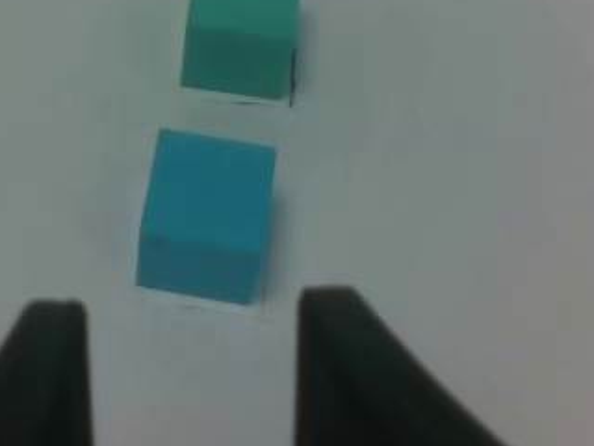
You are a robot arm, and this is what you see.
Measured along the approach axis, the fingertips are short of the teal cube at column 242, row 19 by 288 millimeters.
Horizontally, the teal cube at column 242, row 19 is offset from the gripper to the right.
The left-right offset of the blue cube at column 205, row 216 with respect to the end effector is 23 millimeters right.
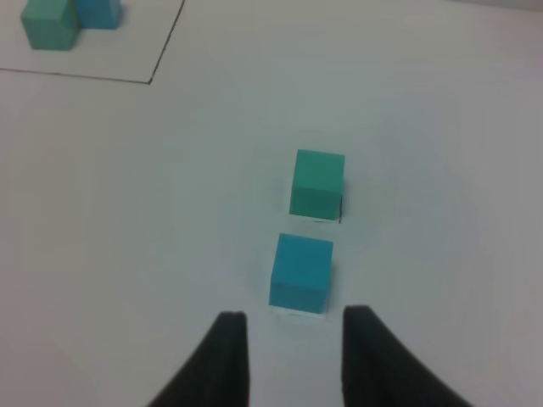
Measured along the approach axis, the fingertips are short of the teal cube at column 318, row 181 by 289 millimeters.
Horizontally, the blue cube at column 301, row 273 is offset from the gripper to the right.
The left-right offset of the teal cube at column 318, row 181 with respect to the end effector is 43 millimeters right.
